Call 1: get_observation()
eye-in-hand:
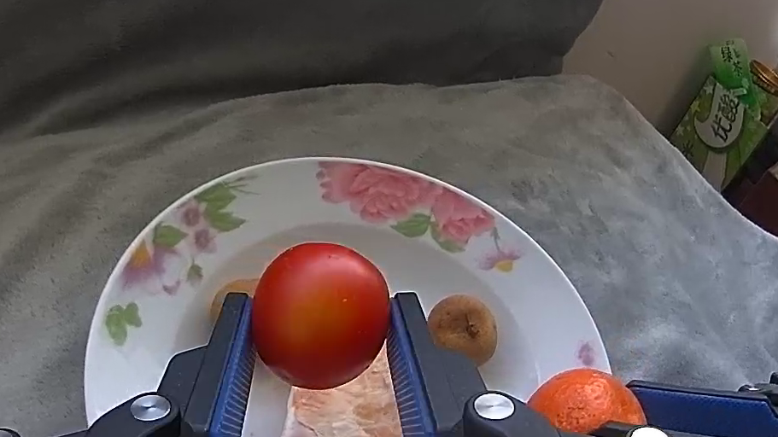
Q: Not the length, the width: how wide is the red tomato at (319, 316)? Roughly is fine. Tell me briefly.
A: Somewhere near 3 cm.
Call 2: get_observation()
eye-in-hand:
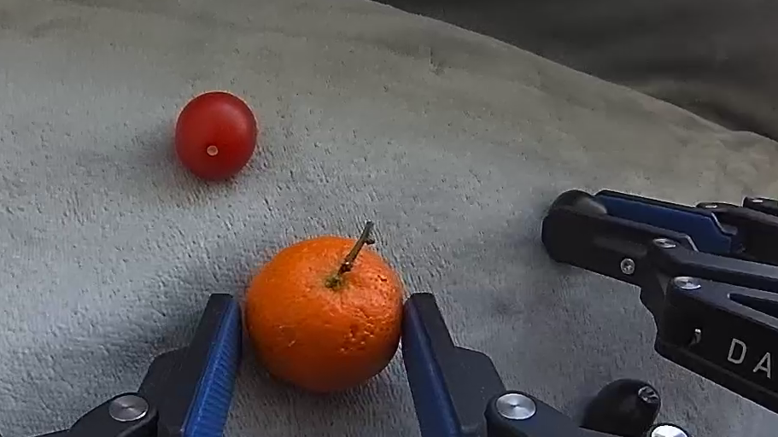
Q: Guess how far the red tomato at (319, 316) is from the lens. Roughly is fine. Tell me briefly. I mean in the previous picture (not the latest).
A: Estimated at 10 cm.
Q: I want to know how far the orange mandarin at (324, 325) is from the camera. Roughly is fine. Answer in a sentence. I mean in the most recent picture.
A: That's 11 cm.
